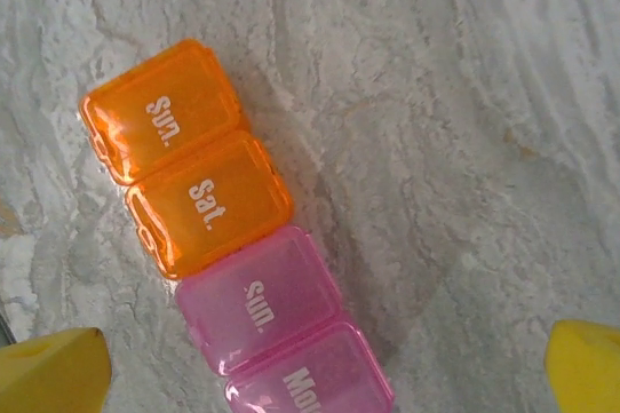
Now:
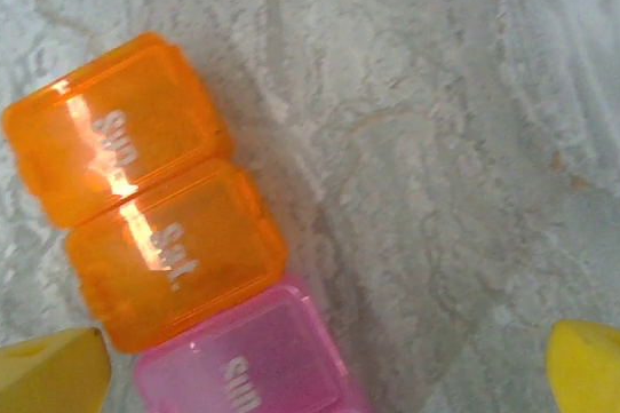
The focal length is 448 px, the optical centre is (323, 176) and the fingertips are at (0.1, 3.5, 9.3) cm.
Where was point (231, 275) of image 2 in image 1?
[251, 218]
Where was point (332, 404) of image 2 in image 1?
[330, 317]
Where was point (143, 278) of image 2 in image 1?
[184, 221]
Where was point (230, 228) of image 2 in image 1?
[250, 182]
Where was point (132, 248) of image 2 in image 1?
[175, 199]
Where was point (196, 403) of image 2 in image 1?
[224, 318]
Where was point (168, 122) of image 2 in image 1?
[203, 104]
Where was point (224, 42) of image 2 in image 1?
[243, 49]
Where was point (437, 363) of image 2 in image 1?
[417, 301]
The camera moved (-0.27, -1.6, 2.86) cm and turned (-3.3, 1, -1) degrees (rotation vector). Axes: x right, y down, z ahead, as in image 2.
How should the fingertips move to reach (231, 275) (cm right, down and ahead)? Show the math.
In image 1: (251, 218)
Lens distortion: small
Corrected for the turn = (251, 218) rotated by (3.3, -1, 1) degrees = (243, 191)
Parallax in y = 191 − 275 = -84 px
Pixels from centre = 191 − 176 = 15 px
Depth = (focal length × move down − pixels from centre × move ahead) / parallax = (448 × (-1.6) − 15 × 2.86) / (-84) = (-716.8 − 42.9) / (-84) = -759.7 / (-84) = 9.0 cm
Right of the camera = (x − centre x) × depth / focal length = (231 − 323) × 9.0 / 448 = -1.8 cm
Down from the camera = (y − centre y) × depth / focal length = (275 − 176) × 9.0 / 448 = 2.0 cm
Offset = (right, down, depth) − fingertips = (-1.8, 2.0, 9.0) − (0.1, 3.5, 9.3) = (-1.9, -1.5, -0.3) cm
Between the fingers? maybe
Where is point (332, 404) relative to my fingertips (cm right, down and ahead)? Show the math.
In image 1: (330, 317)
Lens distortion: small
Corrected for the turn = (330, 317) rotated by (3.3, -1, 1) degrees = (320, 289)
Parallax in y = 289 − 404 = -115 px
Pixels from centre = 289 − 176 = 113 px
Depth = (focal length × move down − pixels from centre × move ahead) / parallax = (448 × (-1.6) − 113 × 2.86) / (-115) = (-716.8 − 323.18) / (-115) = -1039.98 / (-115) = 9.0 cm
Right of the camera = (x − centre x) × depth / focal length = (332 − 323) × 9.0 / 448 = 0.2 cm
Down from the camera = (y − centre y) × depth / focal length = (404 − 176) × 9.0 / 448 = 4.6 cm
Offset = (right, down, depth) − fingertips = (0.2, 4.6, 9.0) − (0.1, 3.5, 9.3) = (0.1, 1.1, -0.3) cm
Between the fingers? yes
